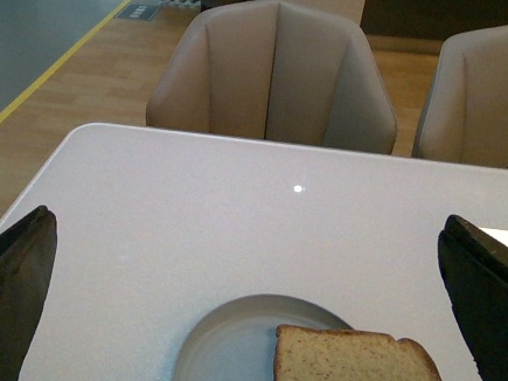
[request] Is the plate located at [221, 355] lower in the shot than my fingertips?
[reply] yes
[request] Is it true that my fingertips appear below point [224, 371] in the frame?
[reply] no
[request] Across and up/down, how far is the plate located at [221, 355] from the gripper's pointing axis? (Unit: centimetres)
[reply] 0.9cm right, then 34.6cm down
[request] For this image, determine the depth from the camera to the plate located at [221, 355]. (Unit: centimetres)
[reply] around 44.9cm
